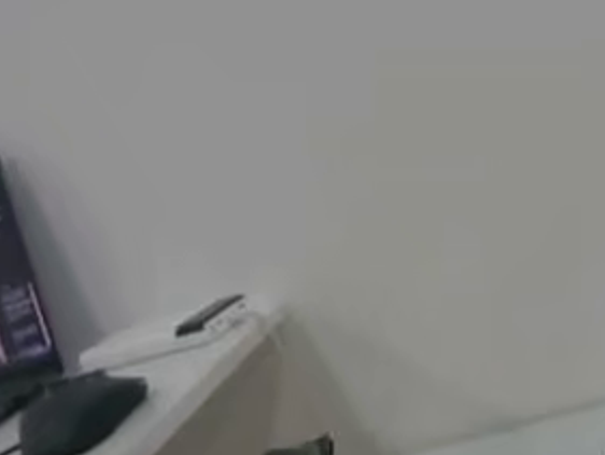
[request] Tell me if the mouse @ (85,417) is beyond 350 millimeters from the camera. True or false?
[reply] True
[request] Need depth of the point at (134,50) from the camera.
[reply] About 756 millimeters
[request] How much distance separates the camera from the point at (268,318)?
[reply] About 728 millimeters
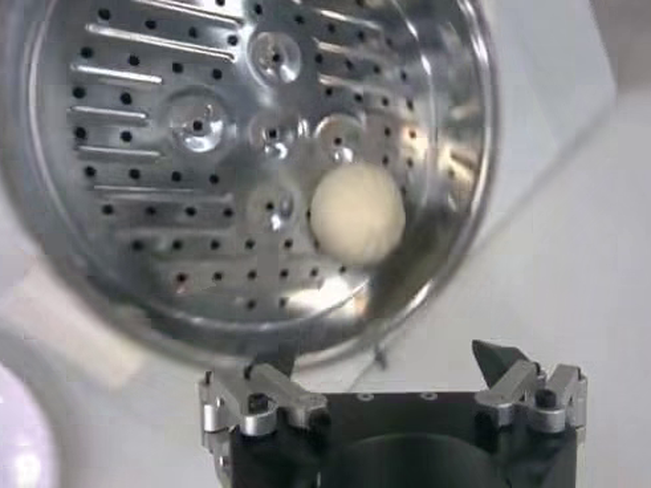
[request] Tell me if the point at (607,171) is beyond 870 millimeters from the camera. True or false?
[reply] False
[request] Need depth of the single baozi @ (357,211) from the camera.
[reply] About 316 millimeters
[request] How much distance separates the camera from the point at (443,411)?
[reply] About 152 millimeters
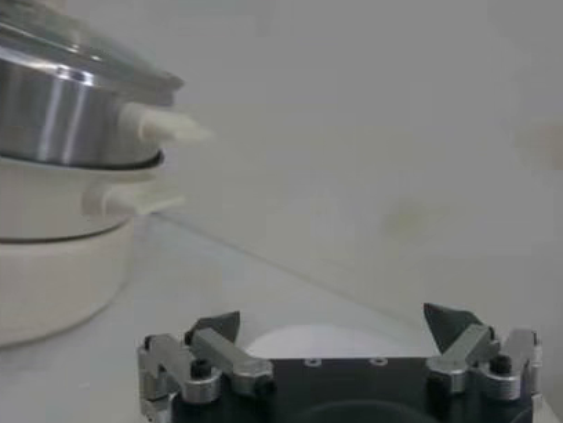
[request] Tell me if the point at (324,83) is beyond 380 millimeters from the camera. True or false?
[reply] True
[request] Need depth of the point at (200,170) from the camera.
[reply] About 690 millimeters
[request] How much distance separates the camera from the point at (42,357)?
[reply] About 357 millimeters
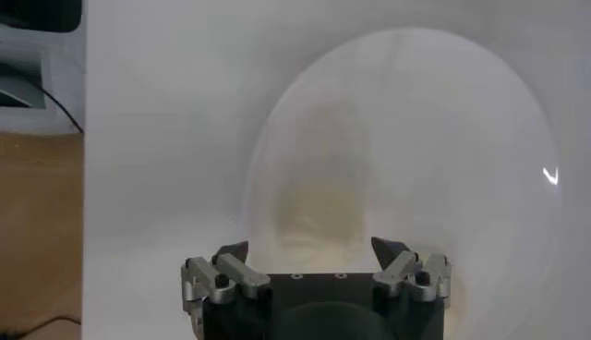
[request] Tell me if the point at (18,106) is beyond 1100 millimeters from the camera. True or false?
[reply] False
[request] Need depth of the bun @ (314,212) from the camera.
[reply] About 276 millimeters
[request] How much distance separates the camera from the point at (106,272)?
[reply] About 251 millimeters
